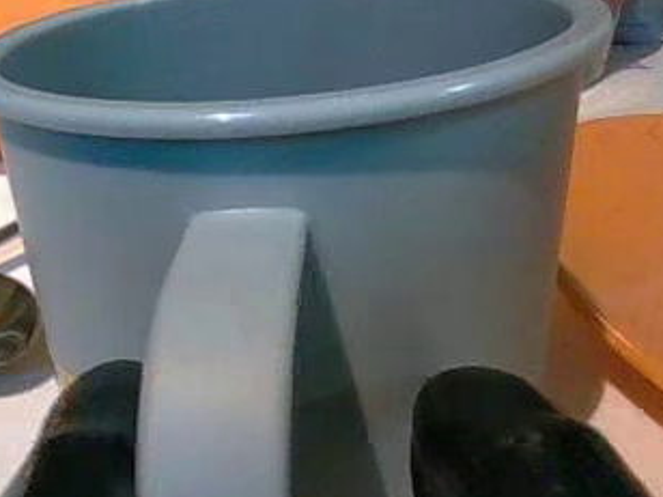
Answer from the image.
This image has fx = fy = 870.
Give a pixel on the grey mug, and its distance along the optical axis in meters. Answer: <293, 235>, 0.094 m
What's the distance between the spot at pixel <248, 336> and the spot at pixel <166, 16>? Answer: Roughly 0.102 m
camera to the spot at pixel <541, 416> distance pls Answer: Roughly 0.083 m
